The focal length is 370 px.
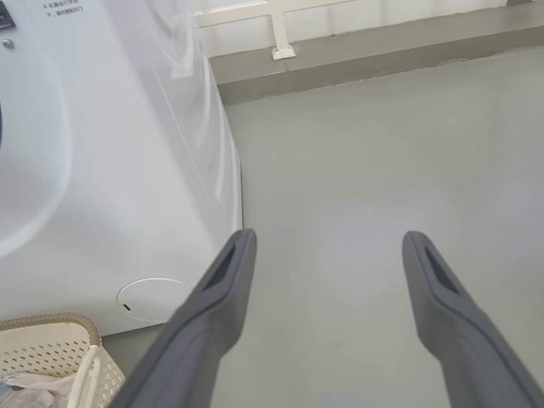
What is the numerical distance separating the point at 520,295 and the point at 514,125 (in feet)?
1.533

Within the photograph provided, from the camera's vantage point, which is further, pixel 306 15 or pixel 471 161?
pixel 306 15

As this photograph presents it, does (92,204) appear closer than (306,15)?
Yes

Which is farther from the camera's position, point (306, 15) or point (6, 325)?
point (306, 15)

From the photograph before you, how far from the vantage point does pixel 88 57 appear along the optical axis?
31.2 centimetres

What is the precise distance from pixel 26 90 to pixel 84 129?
0.057 m

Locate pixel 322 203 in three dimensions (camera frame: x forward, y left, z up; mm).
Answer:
(731, -100, 0)

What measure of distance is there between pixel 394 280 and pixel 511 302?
0.535 ft

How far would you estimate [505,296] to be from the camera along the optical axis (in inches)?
19.70

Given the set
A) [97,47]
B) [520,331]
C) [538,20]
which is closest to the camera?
[97,47]

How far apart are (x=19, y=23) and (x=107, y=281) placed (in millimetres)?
310

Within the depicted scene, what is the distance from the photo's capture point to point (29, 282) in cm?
48.7

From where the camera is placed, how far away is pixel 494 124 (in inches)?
31.58

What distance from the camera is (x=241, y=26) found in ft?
3.800

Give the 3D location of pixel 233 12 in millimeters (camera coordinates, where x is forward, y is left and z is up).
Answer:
(1039, 108, 539)

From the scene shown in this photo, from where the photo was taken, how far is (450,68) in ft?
3.466

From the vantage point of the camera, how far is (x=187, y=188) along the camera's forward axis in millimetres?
416

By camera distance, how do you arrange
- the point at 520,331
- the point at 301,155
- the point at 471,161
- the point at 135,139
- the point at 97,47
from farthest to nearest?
the point at 301,155 > the point at 471,161 > the point at 520,331 > the point at 135,139 > the point at 97,47

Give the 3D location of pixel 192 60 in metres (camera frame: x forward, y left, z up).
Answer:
(0.536, 0.113, 0.204)

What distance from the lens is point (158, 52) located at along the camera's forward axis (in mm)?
391

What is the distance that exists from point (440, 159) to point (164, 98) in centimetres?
58.8

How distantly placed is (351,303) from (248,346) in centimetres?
15.8

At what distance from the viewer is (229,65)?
117.3 centimetres
